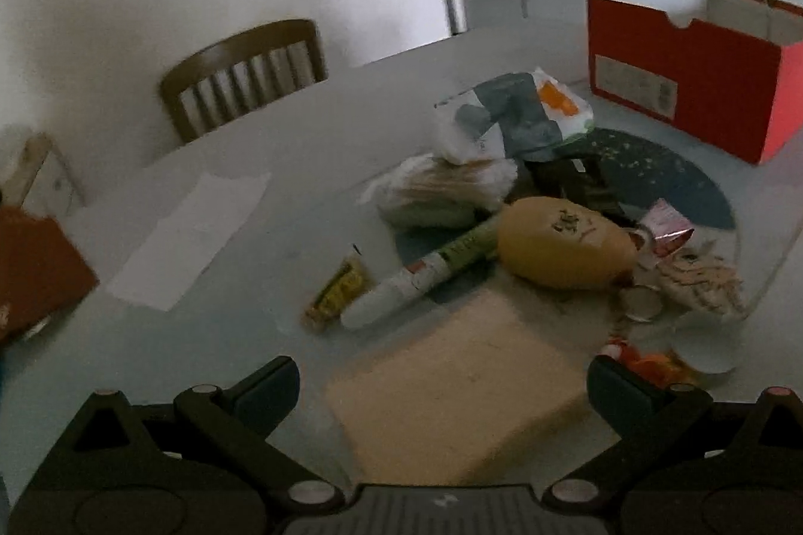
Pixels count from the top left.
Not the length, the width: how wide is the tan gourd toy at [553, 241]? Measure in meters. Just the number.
0.044
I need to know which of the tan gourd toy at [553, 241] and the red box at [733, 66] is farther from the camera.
red box
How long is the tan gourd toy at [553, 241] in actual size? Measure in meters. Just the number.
0.073
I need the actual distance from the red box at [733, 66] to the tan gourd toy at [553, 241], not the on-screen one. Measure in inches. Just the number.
9.6
